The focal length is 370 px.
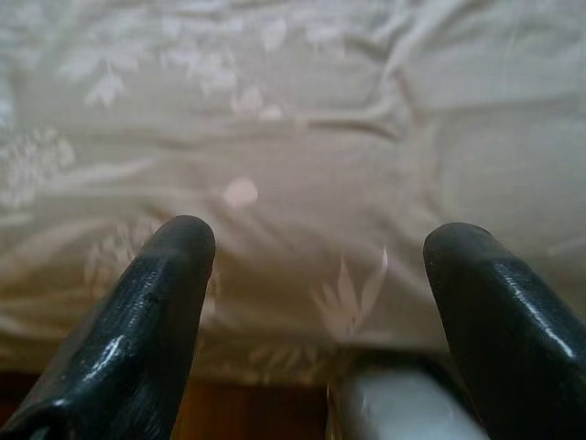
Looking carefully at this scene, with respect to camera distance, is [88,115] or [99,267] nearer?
[99,267]

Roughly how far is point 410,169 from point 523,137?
7.9 centimetres

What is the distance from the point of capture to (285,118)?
0.250m

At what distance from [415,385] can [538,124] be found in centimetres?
18.7

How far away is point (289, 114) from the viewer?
0.251m

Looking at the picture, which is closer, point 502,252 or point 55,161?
point 502,252

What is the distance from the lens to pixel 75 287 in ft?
0.755

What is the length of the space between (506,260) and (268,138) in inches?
7.63

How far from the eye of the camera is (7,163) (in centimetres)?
24.8

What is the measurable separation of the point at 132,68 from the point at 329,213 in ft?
0.626

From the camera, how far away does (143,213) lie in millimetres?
229

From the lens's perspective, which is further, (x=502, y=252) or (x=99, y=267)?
(x=99, y=267)

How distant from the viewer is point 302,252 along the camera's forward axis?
0.715 ft

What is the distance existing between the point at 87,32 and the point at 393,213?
0.929 ft

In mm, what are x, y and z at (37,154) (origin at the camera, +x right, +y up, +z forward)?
(-176, 47, 249)

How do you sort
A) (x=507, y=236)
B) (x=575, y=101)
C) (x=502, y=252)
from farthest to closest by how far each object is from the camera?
(x=575, y=101) → (x=507, y=236) → (x=502, y=252)

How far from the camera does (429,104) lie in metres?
0.250

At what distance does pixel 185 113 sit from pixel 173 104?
0.013m

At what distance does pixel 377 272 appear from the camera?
8.47 inches

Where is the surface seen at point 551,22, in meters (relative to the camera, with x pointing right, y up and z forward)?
(0.198, 0.153, 0.274)

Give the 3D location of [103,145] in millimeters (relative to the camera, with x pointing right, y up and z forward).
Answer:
(-131, 53, 249)

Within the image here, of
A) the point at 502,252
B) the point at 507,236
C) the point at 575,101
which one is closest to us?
the point at 502,252

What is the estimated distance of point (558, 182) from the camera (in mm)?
221
